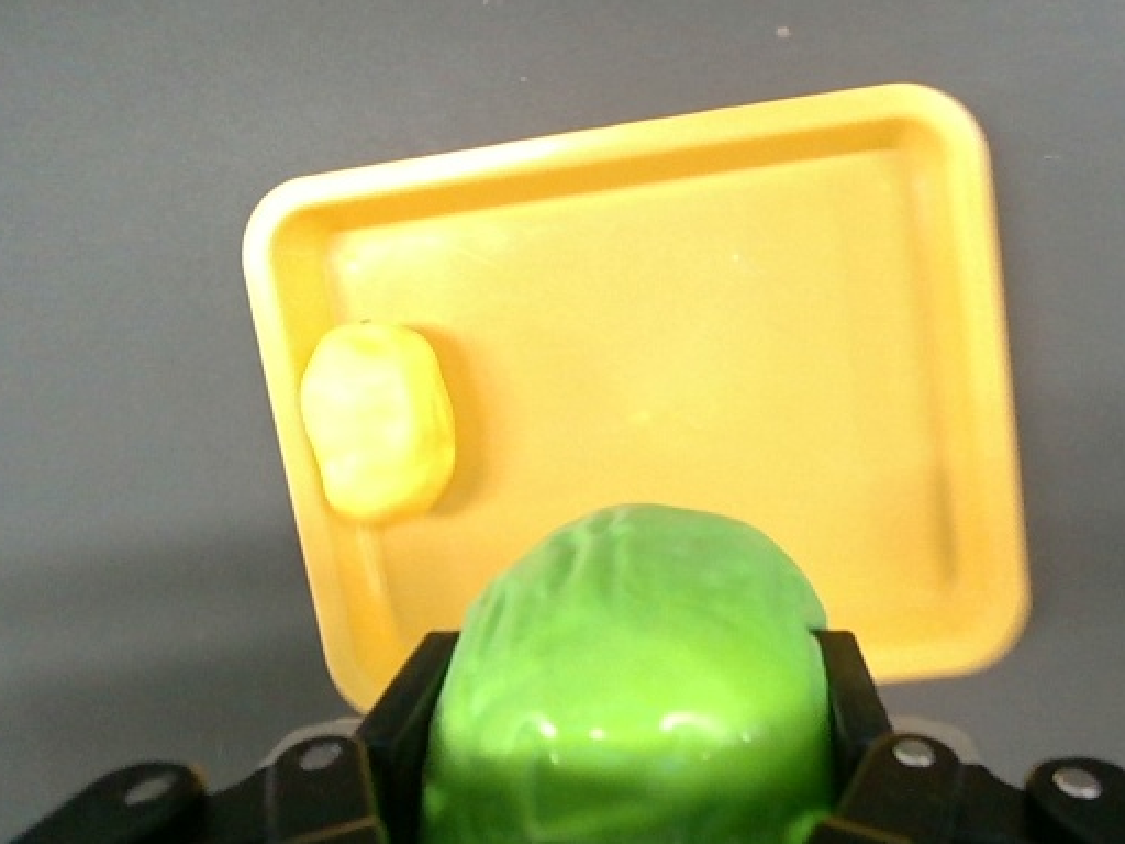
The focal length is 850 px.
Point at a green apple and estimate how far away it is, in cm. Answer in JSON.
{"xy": [629, 697], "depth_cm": 11.7}
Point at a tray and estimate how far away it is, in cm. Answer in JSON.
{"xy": [673, 359], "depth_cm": 39.4}
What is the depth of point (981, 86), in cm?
37.6
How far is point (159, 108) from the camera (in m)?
0.39
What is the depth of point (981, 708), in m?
0.42
